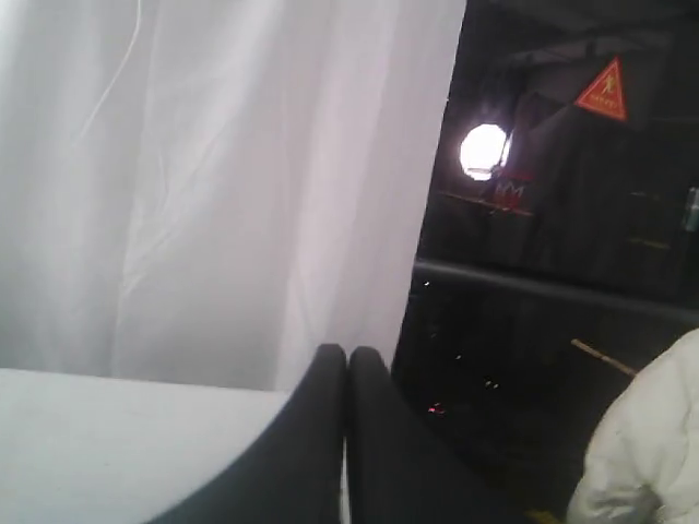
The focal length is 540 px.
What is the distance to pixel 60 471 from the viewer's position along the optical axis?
0.51 m

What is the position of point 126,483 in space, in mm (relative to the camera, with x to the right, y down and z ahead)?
(-208, 228, 509)

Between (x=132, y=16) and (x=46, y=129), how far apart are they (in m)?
0.14

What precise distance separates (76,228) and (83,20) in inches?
8.08

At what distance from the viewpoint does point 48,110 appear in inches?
21.07

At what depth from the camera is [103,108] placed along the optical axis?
544 mm

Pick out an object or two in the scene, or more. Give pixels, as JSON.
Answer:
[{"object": "white curtain", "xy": [197, 197]}]

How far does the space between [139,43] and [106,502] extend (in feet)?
1.41

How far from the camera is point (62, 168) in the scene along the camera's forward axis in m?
0.55

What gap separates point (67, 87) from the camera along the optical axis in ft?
1.75

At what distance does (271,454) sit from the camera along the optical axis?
0.256ft

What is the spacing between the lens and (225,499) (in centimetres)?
6.6

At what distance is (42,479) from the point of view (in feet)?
1.62

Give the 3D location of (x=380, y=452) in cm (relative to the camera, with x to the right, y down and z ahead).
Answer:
(0.5, 3.0, 7.5)
